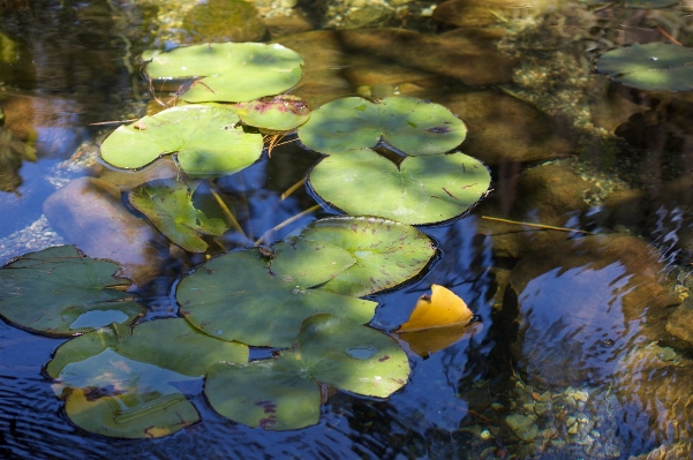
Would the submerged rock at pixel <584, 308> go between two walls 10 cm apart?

no

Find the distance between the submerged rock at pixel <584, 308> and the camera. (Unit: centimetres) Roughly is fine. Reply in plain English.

Roughly 91 cm from the viewpoint.

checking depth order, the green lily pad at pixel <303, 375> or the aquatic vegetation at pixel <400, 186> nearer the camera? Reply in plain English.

It's the green lily pad.

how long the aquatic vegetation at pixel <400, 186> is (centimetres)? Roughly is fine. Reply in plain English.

About 19 cm, I think.

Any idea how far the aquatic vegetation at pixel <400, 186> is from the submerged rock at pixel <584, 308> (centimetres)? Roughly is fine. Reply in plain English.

That's roughly 24 cm.

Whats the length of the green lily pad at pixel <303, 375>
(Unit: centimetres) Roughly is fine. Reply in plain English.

Somewhere around 17 cm.

